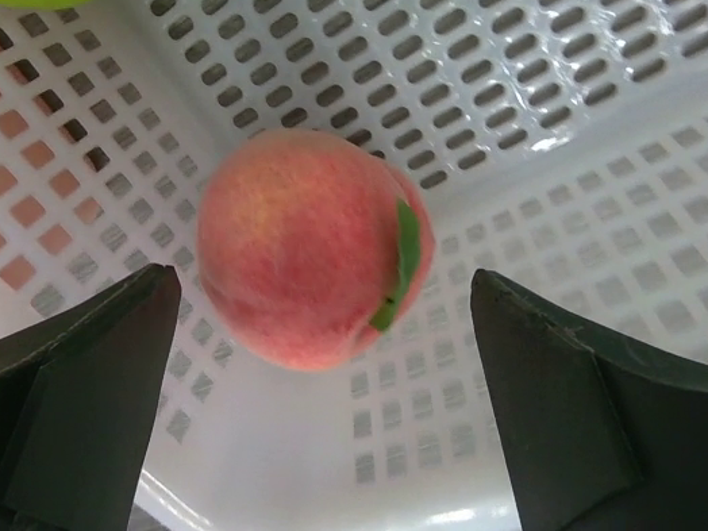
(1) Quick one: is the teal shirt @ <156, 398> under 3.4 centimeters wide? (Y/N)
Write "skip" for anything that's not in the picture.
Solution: skip
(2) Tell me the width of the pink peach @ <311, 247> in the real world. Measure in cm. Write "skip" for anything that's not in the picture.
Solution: 6.6 centimeters.
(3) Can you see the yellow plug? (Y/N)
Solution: N.
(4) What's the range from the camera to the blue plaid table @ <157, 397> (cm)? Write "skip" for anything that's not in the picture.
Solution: skip
